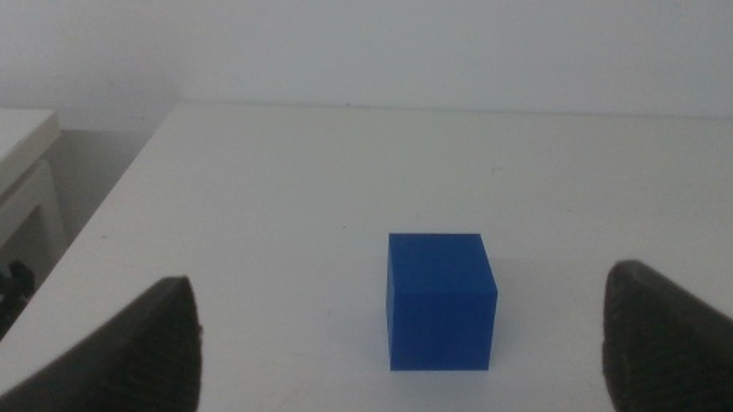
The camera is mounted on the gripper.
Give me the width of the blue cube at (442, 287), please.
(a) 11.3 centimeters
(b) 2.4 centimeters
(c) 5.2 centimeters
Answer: (c)
